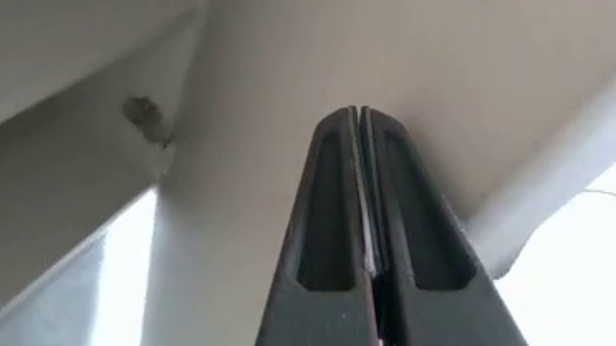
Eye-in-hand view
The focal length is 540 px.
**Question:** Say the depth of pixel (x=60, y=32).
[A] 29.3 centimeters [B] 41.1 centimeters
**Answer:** B

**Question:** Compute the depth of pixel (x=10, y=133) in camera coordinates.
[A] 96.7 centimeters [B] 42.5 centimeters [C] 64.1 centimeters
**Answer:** C

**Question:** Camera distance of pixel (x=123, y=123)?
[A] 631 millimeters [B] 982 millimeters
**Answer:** A

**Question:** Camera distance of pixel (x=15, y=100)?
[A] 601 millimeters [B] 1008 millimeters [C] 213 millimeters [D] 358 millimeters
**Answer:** D

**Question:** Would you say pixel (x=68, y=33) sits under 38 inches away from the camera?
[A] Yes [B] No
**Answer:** A

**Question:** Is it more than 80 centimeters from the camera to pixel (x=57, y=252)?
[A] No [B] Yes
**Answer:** A

